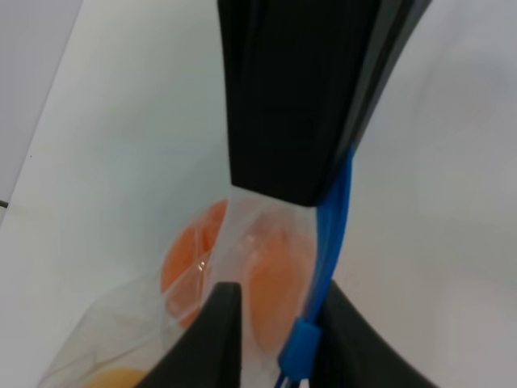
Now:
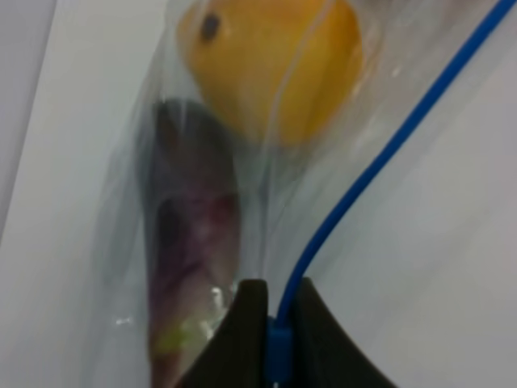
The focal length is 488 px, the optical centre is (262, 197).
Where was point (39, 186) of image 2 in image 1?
out of view
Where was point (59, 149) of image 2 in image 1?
out of view
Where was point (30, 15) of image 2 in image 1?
out of view
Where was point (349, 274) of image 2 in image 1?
out of view
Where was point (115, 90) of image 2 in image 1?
out of view
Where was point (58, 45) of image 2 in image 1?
out of view
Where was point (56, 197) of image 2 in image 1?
out of view
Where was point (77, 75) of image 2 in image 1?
out of view
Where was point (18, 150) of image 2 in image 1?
out of view
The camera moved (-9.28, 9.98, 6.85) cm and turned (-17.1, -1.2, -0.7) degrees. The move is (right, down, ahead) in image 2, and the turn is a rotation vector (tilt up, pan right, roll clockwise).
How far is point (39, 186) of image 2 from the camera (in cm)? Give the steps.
Same point in image 1: out of view, so can't triangulate
Depth by eye ≈ 28.3 cm
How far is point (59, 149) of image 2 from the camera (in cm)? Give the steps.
Same point in image 1: out of view, so can't triangulate
Depth by eye ≈ 27.8 cm
